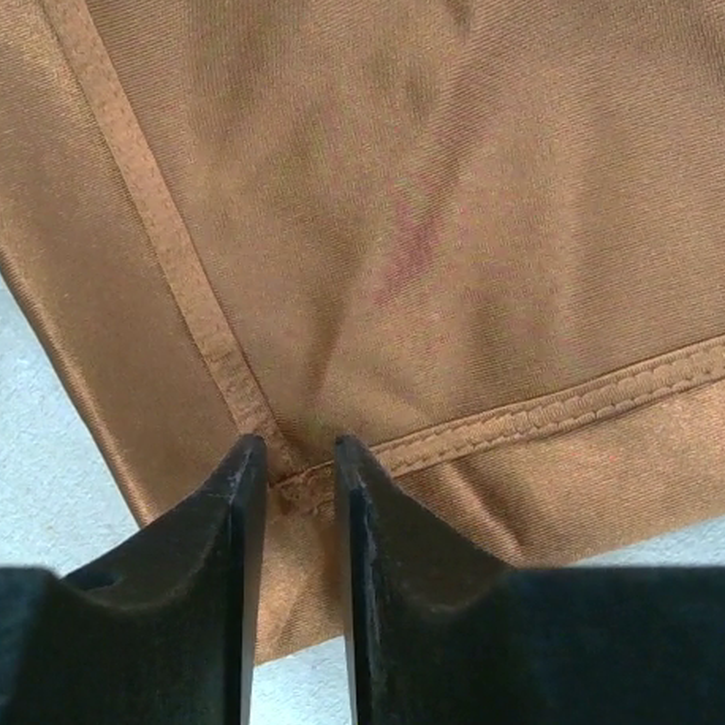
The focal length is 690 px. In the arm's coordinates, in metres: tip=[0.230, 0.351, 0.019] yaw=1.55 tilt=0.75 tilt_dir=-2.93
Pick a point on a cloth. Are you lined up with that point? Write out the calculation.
Cloth: at (527, 231)
Where the gripper would land if lowered vertically: (303, 443)
Error right in the picture ≈ 0.046 m
Error up in the picture ≈ 0.046 m
Picture right, in the arm's axes = (cos(yaw), sin(yaw)) = (cos(1.55), sin(1.55)) = (0.021, 1.000)
Picture up, in the arm's axes = (-sin(yaw), cos(yaw)) = (-1.000, 0.021)
Move = error right × picture right + error up × picture up = 0.046 × (0.021, 1.000) + 0.046 × (-1.000, 0.021) = (-0.045, 0.047) m
Target = tip + move = (0.230, 0.351) + (-0.045, 0.047) = (0.185, 0.398) m
Length of the move = √((-0.045)² + 0.047²) = 0.065 m
Lined up (within 0.02 m)? 0.065 ≥ 0.02, so no
